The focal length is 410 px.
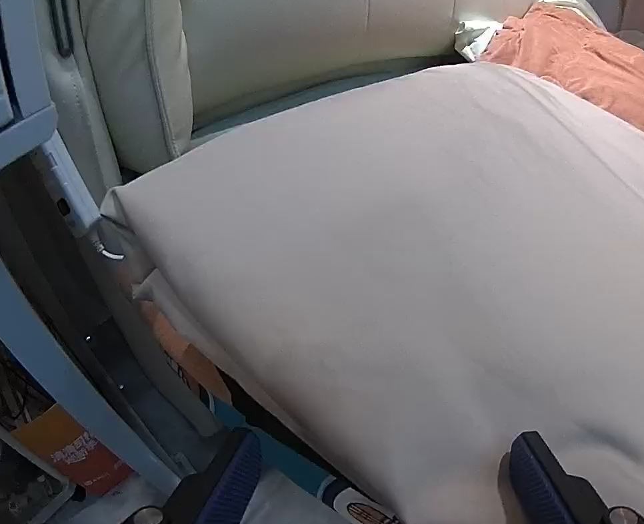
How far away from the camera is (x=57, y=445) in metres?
0.422

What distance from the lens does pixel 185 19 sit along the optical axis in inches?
12.59

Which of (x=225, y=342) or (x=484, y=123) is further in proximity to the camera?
(x=484, y=123)

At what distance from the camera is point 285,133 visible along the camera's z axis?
194 millimetres

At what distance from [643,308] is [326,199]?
0.475 ft

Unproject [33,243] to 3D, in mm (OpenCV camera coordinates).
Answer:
(-427, -46, 501)

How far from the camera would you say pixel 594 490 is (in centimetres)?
6.5

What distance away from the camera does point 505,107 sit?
244mm

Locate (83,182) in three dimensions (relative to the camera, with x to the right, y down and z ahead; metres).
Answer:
(-0.186, -0.068, 0.279)

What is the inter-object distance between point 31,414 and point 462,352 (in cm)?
53.0

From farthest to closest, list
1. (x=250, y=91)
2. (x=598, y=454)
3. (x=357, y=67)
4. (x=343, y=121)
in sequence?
1. (x=357, y=67)
2. (x=250, y=91)
3. (x=343, y=121)
4. (x=598, y=454)

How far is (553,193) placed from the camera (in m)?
0.183

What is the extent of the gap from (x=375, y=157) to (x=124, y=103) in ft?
0.732

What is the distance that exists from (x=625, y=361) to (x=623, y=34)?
1.702m

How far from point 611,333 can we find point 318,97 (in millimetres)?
466

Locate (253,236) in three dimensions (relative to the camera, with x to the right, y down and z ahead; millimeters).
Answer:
(-24, -9, 143)

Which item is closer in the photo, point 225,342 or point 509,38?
point 225,342

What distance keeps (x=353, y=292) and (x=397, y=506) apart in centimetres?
6.8

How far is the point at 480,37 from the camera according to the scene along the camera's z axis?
63.5 centimetres

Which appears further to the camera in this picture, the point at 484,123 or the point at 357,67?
the point at 357,67

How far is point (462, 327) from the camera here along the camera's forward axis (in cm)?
12.9

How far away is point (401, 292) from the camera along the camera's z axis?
5.34 inches

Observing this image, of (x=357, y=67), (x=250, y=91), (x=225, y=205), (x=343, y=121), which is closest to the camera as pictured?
(x=225, y=205)
